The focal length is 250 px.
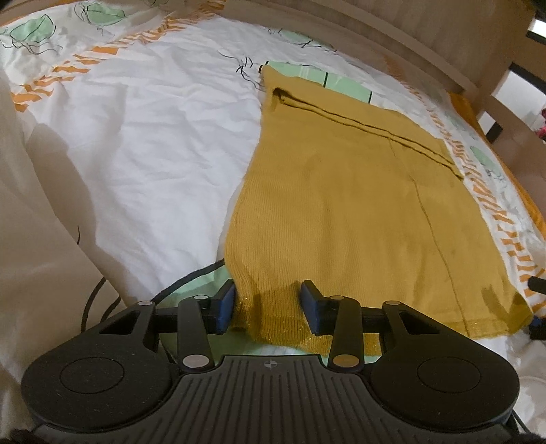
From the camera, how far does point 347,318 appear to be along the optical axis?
0.289 feet

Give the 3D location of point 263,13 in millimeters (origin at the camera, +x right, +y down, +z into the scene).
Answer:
(-29, -918, 801)

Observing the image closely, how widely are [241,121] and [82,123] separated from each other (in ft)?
0.56

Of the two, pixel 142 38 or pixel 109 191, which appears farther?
pixel 142 38

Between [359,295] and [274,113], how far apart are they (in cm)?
22.9

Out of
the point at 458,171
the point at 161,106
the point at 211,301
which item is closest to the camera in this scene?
the point at 211,301

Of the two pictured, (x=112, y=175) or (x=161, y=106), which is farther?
(x=161, y=106)

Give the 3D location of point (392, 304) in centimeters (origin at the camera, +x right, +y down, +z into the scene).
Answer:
(5.2, 3.3, 9.6)

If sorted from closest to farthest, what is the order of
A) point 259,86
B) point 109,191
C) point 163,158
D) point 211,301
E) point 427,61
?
point 211,301, point 109,191, point 163,158, point 259,86, point 427,61

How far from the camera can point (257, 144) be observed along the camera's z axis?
235 millimetres

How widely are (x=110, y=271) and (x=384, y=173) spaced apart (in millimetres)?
282

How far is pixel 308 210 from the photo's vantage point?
0.634 feet

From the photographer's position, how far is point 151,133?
0.673ft

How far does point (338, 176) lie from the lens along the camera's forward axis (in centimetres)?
23.7

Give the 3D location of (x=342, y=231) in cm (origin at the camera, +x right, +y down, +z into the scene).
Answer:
(5.5, 0.3, 19.0)

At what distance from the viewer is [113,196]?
0.499 ft

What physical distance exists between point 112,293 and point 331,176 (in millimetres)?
204

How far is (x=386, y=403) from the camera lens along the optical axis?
4.5 cm

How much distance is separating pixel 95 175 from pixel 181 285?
11.1 cm

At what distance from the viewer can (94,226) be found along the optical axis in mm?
134

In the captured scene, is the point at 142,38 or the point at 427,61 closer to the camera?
the point at 142,38

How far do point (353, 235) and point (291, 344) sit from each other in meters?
0.10

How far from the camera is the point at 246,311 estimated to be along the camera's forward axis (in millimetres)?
134
